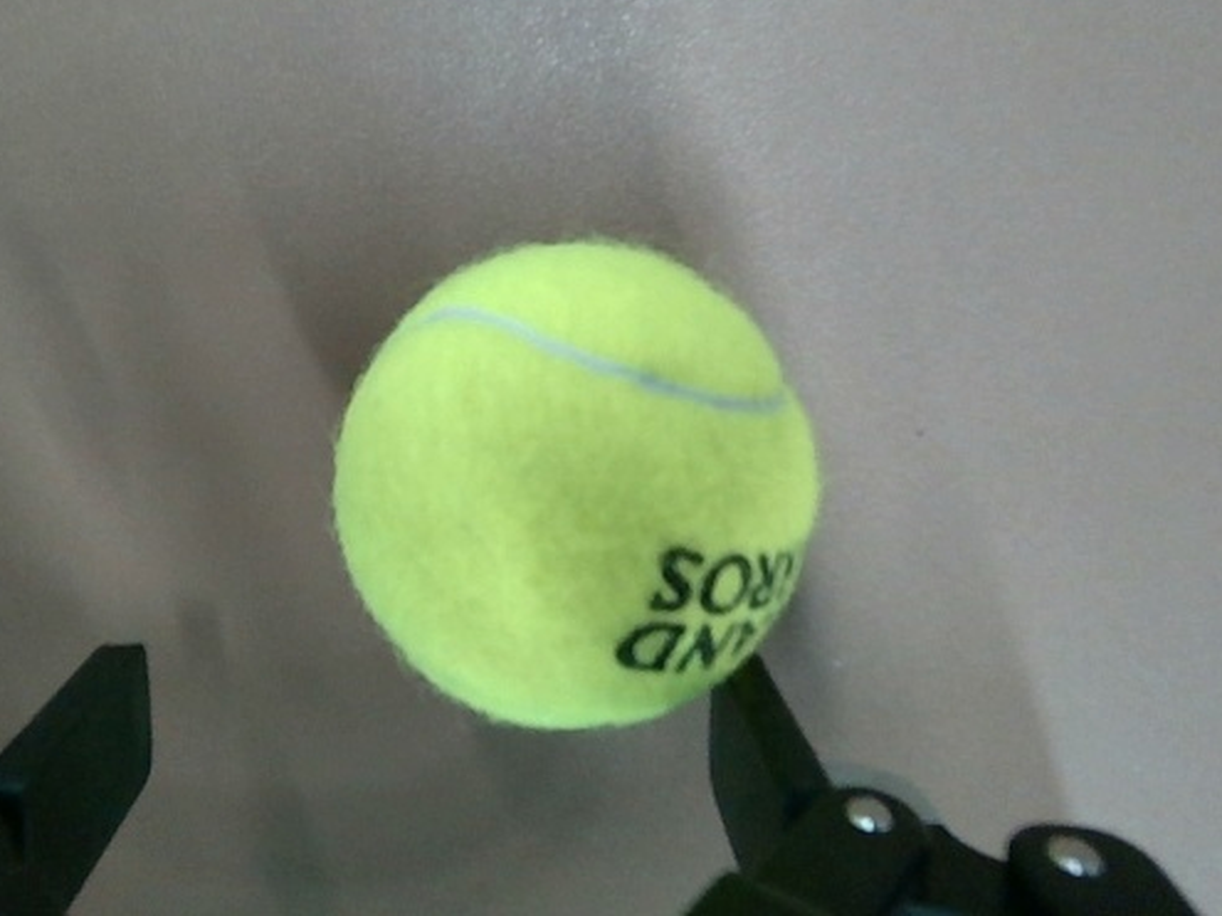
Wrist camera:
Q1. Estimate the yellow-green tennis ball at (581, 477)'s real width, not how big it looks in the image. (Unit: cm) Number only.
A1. 5.8

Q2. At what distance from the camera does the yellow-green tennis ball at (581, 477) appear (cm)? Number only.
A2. 10.0

